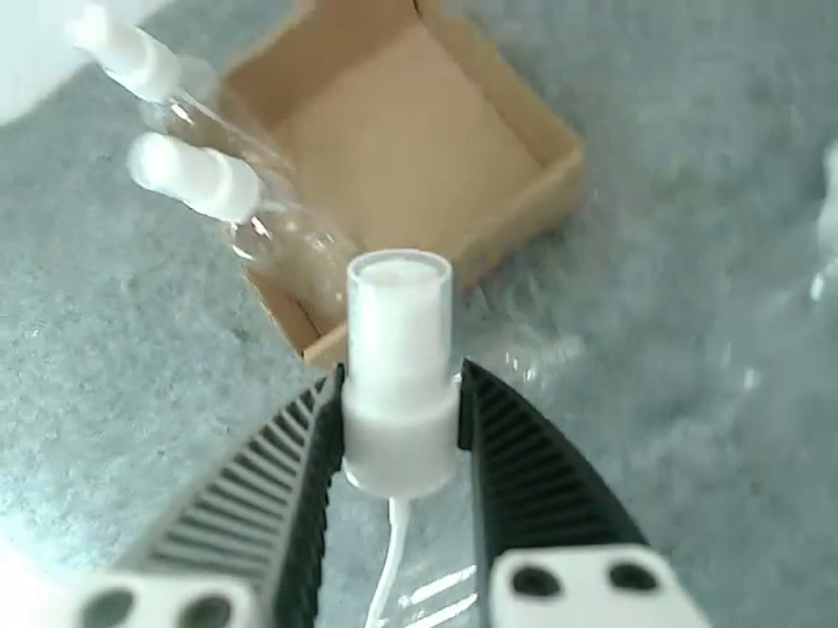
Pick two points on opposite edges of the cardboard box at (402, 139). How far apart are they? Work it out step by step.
True size: about 12.7 cm
Endpoints: (326, 209), (498, 53)
Size in the image = sqrt((498 - 326)^2 + (209 - 53)^2) = 232 px
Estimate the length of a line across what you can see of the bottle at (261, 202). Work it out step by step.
True size: about 3.6 cm
Endpoints: (230, 240), (282, 177)
Size in the image = sqrt((282 - 230)^2 + (240 - 177)^2) = 82 px
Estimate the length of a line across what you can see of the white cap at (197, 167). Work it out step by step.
True size: about 2.1 cm
Endpoints: (184, 201), (205, 147)
Size in the image = sqrt((205 - 184)^2 + (201 - 147)^2) = 58 px
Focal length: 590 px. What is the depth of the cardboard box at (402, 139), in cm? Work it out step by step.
Depth = focal length * true size / size in the image = 590 * 12.7 / 232 = 32.3 cm
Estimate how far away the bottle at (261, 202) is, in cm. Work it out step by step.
Depth = focal length * true size / size in the image = 590 * 3.6 / 82 = 25.9 cm
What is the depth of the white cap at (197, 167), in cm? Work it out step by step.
Depth = focal length * true size / size in the image = 590 * 2.1 / 58 = 21.4 cm
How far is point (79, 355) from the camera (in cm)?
35.9
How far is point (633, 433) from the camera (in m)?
0.28
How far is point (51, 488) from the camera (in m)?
0.34
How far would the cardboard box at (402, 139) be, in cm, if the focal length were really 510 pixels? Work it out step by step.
Depth = focal length * true size / size in the image = 510 * 12.7 / 232 = 27.9 cm
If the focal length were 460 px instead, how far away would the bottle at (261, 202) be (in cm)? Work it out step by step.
Depth = focal length * true size / size in the image = 460 * 3.6 / 82 = 20.2 cm
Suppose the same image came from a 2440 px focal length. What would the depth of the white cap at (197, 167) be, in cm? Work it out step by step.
Depth = focal length * true size / size in the image = 2440 * 2.1 / 58 = 88.3 cm
